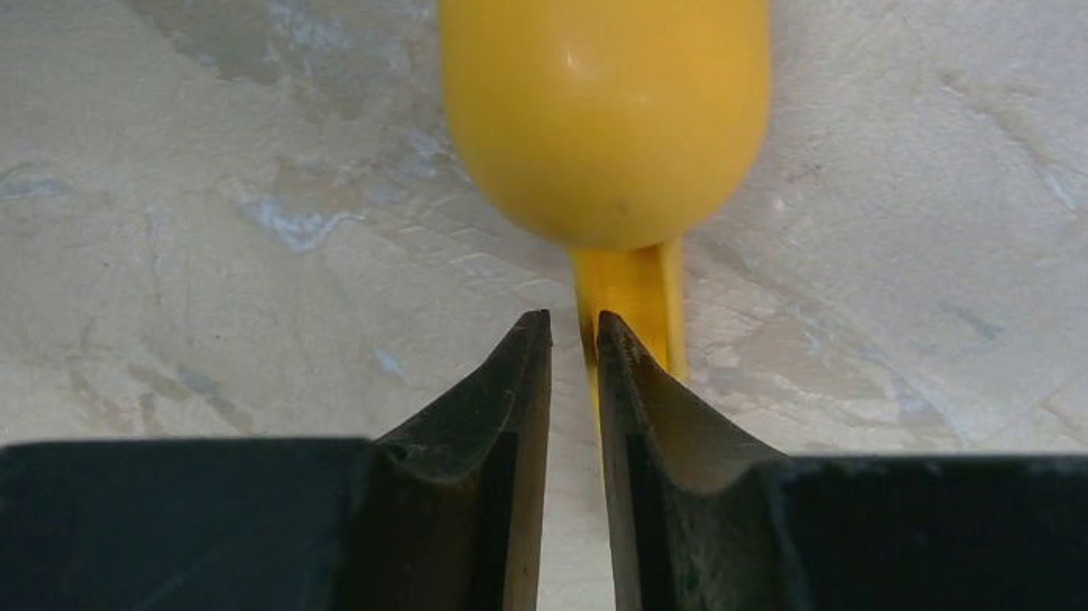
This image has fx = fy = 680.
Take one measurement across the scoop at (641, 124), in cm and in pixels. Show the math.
Real size ≈ 5.4 cm
Opposite edges: (452, 134), (766, 118)
Size in pixels = √((766 - 452)² + (134 - 118)²) = 314 px
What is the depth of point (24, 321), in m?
0.194
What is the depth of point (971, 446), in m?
0.182
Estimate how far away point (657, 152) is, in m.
0.108
